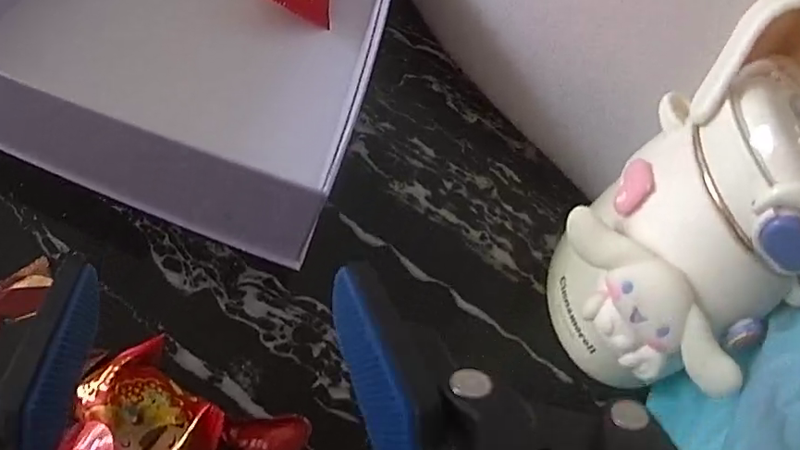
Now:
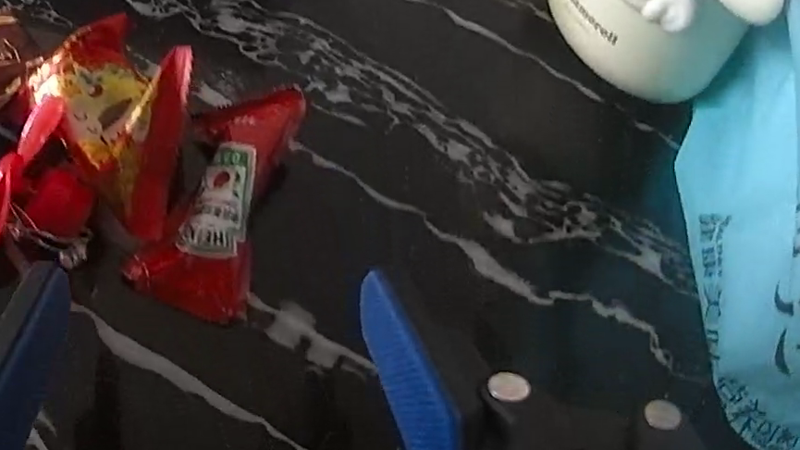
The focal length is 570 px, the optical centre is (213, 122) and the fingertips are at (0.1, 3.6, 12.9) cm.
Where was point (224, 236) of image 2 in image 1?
out of view
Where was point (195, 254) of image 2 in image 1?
out of view
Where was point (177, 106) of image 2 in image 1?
[207, 444]
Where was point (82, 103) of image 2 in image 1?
[126, 431]
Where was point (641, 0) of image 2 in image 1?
[620, 352]
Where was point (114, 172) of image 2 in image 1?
out of view
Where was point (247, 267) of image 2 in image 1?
out of view
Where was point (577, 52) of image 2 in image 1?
[560, 339]
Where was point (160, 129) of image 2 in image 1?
out of view
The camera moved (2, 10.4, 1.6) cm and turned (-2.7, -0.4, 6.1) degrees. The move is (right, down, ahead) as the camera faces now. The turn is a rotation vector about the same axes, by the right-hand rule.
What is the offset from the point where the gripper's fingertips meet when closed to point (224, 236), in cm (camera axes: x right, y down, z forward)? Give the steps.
Same point in image 1: out of view, so can't triangulate
Depth by eye: about 15.2 cm
Right of the camera = (x - centre x) * depth / focal length = (224 - 213) * 15.2 / 570 = 0.3 cm
Down from the camera = (y - centre y) * depth / focal length = (236 - 122) * 15.2 / 570 = 3.0 cm
From the fingertips = (right, down, depth) - fingertips = (0.3, 3.0, 15.2) - (0.1, 3.6, 12.9) = (0.2, -0.6, 2.3) cm
If I closed now, would that point be between the fingertips? no
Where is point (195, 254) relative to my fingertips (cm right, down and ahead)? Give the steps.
Same point in image 1: out of view, so can't triangulate
Depth by eye: about 15.1 cm
Right of the camera = (x - centre x) * depth / focal length = (195 - 213) * 15.1 / 570 = -0.5 cm
Down from the camera = (y - centre y) * depth / focal length = (254 - 122) * 15.1 / 570 = 3.5 cm
From the fingertips = (right, down, depth) - fingertips = (-0.5, 3.5, 15.1) - (0.1, 3.6, 12.9) = (-0.6, -0.1, 2.2) cm
If I closed now, would that point be between the fingertips? no
